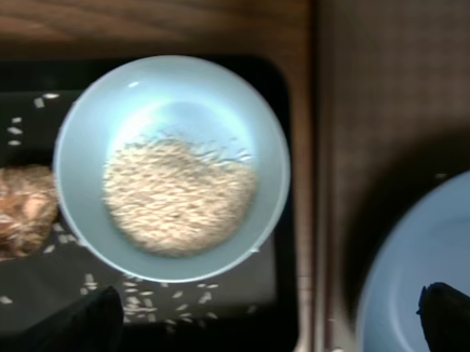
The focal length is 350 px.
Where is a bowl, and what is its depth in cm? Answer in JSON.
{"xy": [168, 96], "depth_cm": 21.6}
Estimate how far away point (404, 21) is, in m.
0.242
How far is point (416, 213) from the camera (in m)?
0.205
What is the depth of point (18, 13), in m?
0.217
